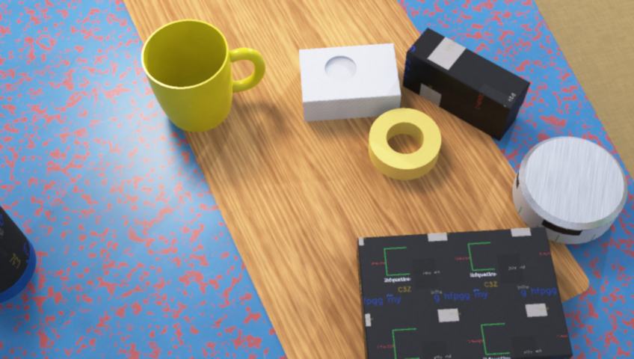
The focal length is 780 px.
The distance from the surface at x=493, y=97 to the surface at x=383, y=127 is 9 centimetres.
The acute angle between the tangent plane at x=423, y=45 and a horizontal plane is 0°.
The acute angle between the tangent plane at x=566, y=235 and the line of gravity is 0°.
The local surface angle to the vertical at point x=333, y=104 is 0°.
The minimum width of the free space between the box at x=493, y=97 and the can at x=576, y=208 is 3 centimetres.
